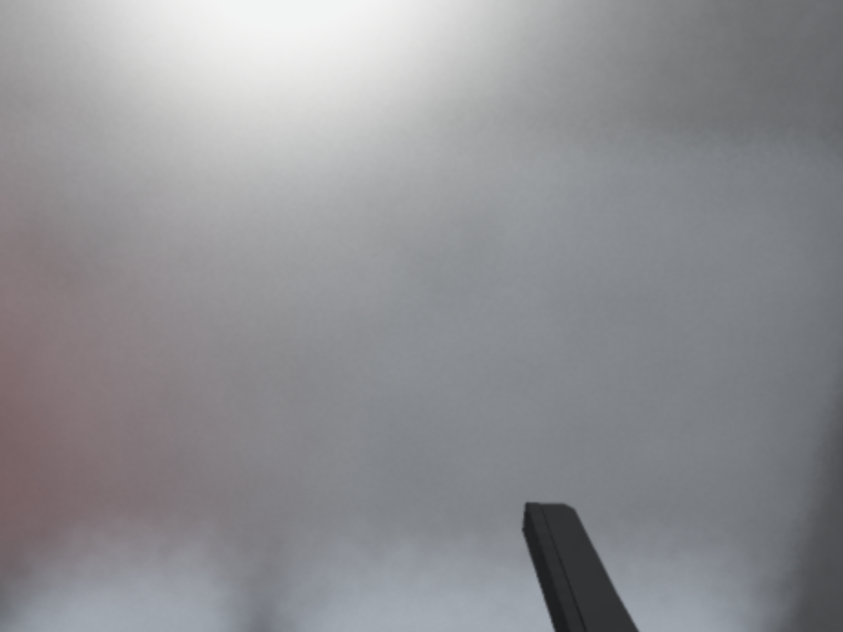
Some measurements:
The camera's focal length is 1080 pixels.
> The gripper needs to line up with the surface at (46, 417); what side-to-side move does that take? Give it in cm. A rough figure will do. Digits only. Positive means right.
-4
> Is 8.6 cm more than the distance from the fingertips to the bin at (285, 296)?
Yes
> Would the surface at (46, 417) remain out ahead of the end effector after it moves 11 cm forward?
No
